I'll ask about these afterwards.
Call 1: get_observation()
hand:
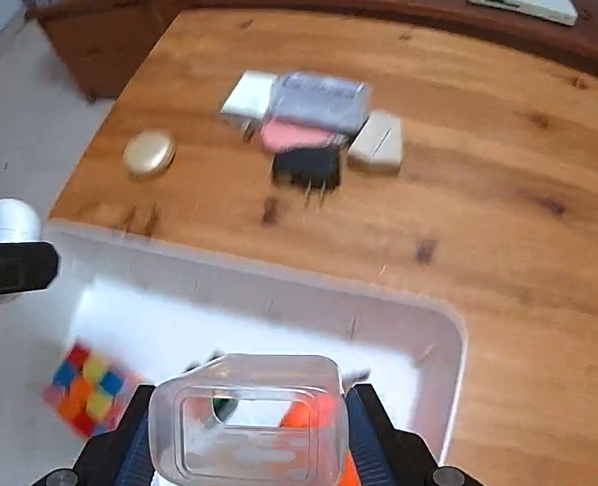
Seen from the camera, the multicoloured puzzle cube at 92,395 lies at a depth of 25.9cm.
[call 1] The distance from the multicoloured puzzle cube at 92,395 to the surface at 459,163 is 36.7cm.
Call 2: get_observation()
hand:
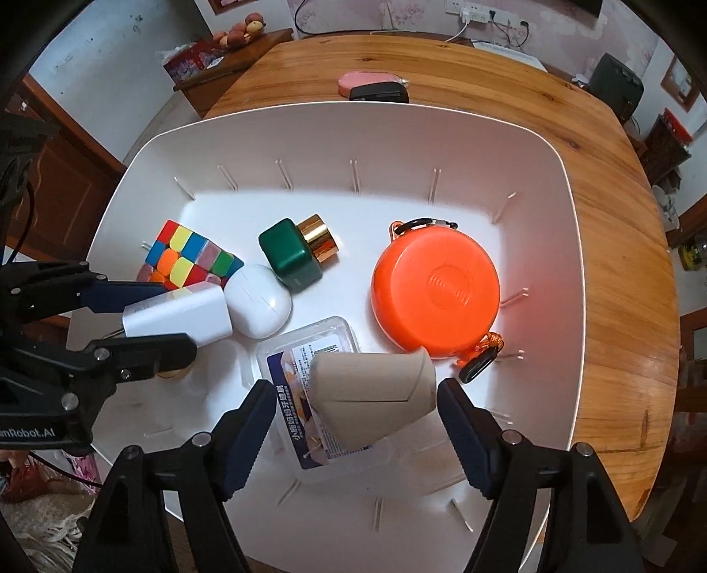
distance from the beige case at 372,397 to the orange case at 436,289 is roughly 6.5cm
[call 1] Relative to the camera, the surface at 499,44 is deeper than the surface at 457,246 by 67.0cm.
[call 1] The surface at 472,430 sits 28.0cm from the camera.
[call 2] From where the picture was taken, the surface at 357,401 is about 10.3cm away.
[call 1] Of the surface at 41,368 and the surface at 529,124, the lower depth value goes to the surface at 41,368.
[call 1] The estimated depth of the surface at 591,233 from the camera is 34.5cm.
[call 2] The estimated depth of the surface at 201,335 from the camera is 11.0cm.
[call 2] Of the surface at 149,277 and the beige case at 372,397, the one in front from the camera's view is the beige case at 372,397.
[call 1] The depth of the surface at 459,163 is 38.9cm.
